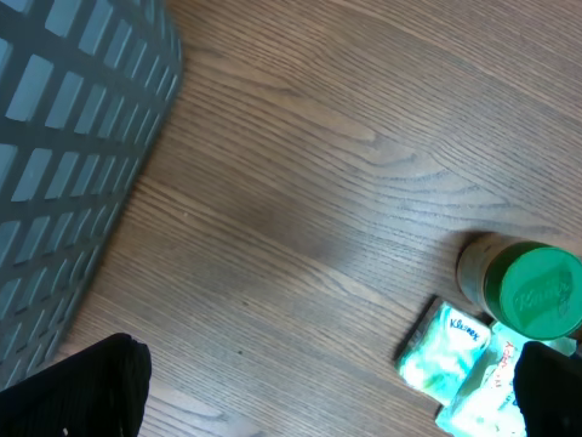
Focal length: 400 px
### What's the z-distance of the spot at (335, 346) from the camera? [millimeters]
Around 349mm

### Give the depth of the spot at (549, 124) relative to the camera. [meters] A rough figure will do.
Around 0.32m

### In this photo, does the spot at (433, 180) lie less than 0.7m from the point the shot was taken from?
Yes

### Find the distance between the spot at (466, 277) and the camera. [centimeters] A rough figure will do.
Around 31cm

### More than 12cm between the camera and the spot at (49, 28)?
Yes

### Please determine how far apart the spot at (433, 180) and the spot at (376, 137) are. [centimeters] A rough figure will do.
Around 6cm

